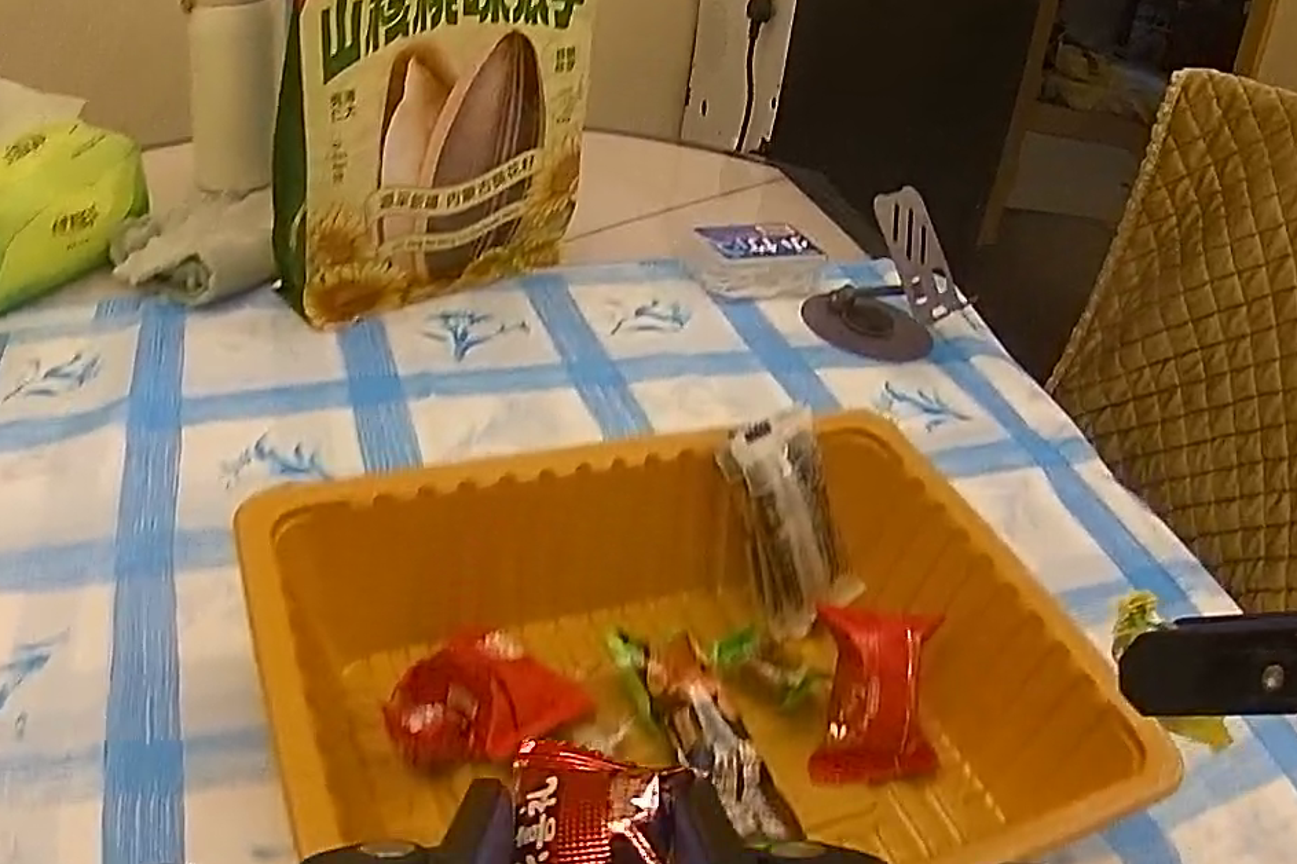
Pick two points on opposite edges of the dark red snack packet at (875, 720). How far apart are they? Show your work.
Actual span ~ 6.4 cm
Edge pixels: (872, 782), (883, 612)
Span in pixels = sqrt((883 - 872)**2 + (782 - 612)**2) = 170 px
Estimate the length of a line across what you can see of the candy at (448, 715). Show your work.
Actual span ~ 5.9 cm
Edge pixels: (396, 745), (543, 664)
Span in pixels = sqrt((543 - 396)**2 + (745 - 664)**2) = 168 px
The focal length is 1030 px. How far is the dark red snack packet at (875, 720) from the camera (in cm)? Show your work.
Distance from the camera = focal length * actual span / span in pixels = 1030 * 6.4 / 170 = 38.8 cm
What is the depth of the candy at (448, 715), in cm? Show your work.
Distance from the camera = focal length * actual span / span in pixels = 1030 * 5.9 / 168 = 36.2 cm
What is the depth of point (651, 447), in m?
0.40
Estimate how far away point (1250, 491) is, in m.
0.82
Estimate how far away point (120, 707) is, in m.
0.35
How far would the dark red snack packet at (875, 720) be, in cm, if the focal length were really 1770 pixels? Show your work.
Distance from the camera = focal length * actual span / span in pixels = 1770 * 6.4 / 170 = 66.6 cm
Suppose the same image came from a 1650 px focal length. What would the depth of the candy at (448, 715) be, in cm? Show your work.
Distance from the camera = focal length * actual span / span in pixels = 1650 * 5.9 / 168 = 57.9 cm
